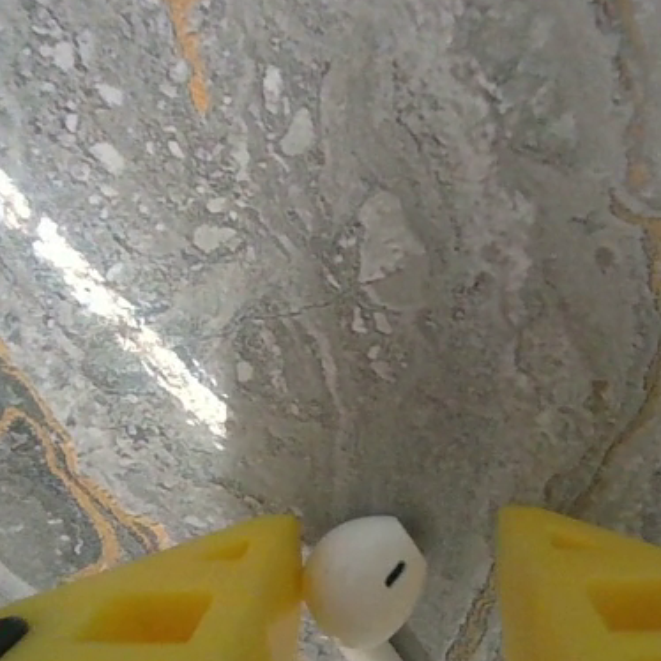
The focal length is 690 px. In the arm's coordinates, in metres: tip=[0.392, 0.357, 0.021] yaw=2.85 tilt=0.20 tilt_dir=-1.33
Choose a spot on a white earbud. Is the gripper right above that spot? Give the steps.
White earbud: at (366, 571)
Spot straight below the gripper: (399, 543)
Offset right in the picture ≈ -0.003 m
Offset up in the picture ≈ 0.001 m
Picture right, in the arm's axes = (cos(yaw), sin(yaw)) = (cos(2.85), sin(2.85)) = (-0.958, 0.287)
Picture up, in the arm's axes = (-sin(yaw), cos(yaw)) = (-0.287, -0.958)
Move = offset right · picture right + offset up · picture up = -0.003 · (-0.958, 0.287) + 0.001 · (-0.287, -0.958) = (0.003, -0.002) m
New position = tip + move = (0.392, 0.357) + (0.003, -0.002) = (0.395, 0.355) m
Length of the move = √(0.003² + (-0.002)²) = 0.004 m
Lined up (within 0.02 m)? 0.004 < 0.02, so yes
